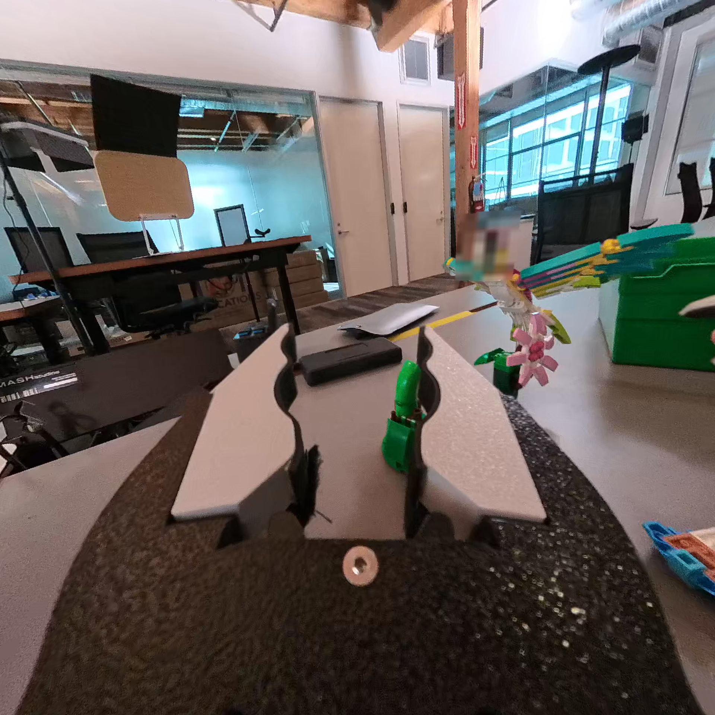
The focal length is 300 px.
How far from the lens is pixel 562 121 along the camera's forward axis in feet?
14.930

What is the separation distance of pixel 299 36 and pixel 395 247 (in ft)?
8.295

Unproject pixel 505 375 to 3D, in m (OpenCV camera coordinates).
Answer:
(0.131, 0.016, 0.266)

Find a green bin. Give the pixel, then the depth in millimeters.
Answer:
[665, 309], 278 millimeters

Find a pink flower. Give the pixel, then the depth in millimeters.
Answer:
(533,352), 248 millimeters

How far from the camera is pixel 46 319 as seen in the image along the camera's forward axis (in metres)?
1.418

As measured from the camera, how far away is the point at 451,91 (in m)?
4.397

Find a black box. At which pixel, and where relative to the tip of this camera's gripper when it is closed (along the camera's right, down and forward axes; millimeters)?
(349, 358), offset (-10, 16, 226)

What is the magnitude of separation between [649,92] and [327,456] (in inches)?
296.59

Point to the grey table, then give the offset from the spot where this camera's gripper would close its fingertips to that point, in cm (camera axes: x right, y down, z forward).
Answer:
(619,444), offset (18.9, 7.8, 6.4)

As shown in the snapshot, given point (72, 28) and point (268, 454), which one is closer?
point (268, 454)

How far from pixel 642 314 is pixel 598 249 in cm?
16.0

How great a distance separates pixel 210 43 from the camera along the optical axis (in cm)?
286.2

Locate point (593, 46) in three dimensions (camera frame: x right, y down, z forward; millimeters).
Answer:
(2955, -3893, 3758)

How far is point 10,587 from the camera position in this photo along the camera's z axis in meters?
0.176

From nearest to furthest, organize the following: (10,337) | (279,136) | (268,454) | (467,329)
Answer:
(268,454) < (467,329) < (10,337) < (279,136)

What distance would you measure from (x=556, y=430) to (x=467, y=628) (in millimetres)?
243

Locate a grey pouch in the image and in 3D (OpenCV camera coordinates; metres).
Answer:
(386, 320), at (0.053, -0.068, 0.542)

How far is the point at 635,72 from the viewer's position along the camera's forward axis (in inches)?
170.41

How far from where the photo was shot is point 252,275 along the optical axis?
150.24 inches

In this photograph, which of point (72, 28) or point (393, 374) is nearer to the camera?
point (393, 374)

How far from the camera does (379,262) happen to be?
4.593 meters
